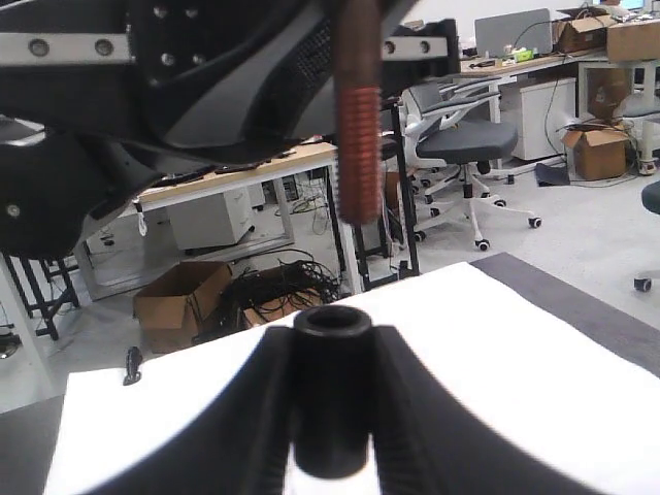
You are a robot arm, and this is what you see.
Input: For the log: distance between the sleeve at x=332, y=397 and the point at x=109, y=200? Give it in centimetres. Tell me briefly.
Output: Around 17.0 centimetres.
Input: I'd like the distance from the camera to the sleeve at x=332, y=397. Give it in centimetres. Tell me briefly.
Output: Approximately 10.4 centimetres.
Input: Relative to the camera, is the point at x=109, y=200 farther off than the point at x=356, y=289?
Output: no
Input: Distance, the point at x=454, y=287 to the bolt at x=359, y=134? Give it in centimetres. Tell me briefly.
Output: About 68.3 centimetres, straight-line.
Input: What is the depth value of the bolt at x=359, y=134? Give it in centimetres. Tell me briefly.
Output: 9.5 centimetres from the camera.
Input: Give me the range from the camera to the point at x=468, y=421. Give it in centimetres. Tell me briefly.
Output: 7.9 centimetres from the camera.
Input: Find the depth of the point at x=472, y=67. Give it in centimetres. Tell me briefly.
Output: Close to 355.4 centimetres.
